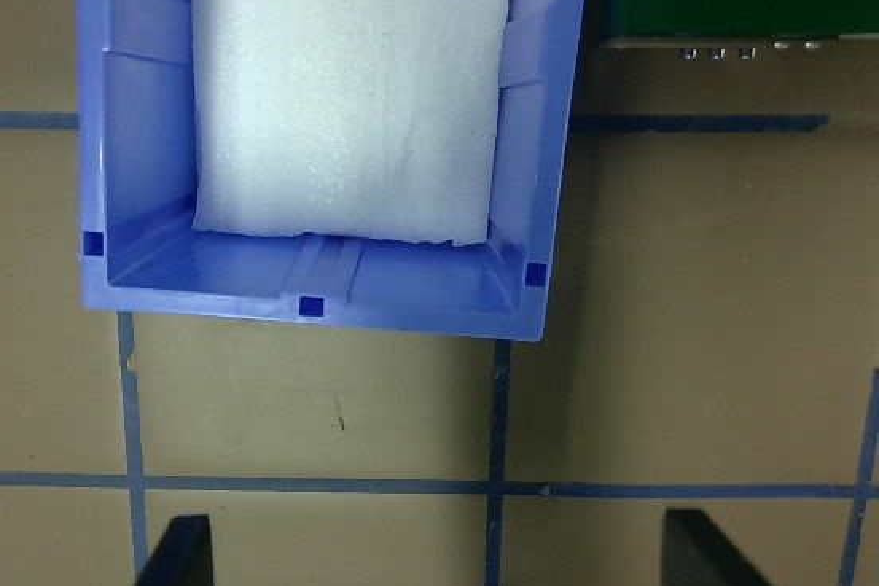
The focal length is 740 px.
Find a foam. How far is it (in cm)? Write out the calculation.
Pixel: (349, 2)
Opposite edges: (196, 63), (499, 63)
Size in pixels = 499 - 196 = 303 px
Real size ≈ 15.9 cm
Depth = focal length * real size / size in pixels = 740 * 15.9 / 303 = 38.8 cm
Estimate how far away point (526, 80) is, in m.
0.333
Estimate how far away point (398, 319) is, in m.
0.319
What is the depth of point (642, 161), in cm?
43.6
